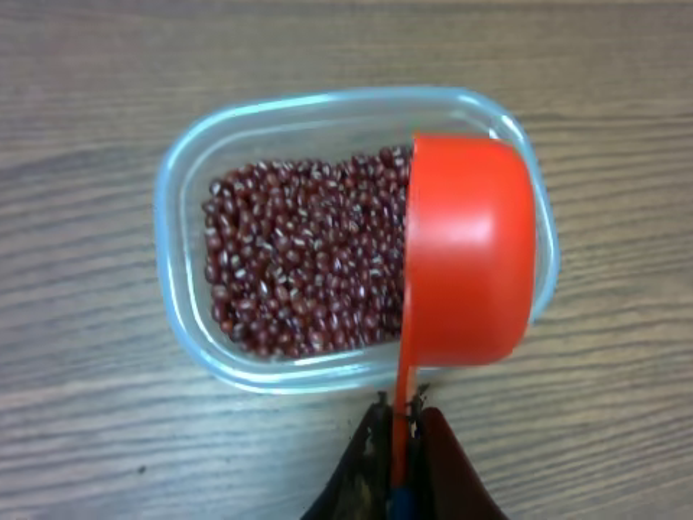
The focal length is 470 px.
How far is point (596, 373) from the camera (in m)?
0.270
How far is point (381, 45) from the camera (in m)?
0.293
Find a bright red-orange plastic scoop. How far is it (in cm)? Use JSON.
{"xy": [469, 246], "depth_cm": 9.5}
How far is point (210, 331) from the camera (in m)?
0.176
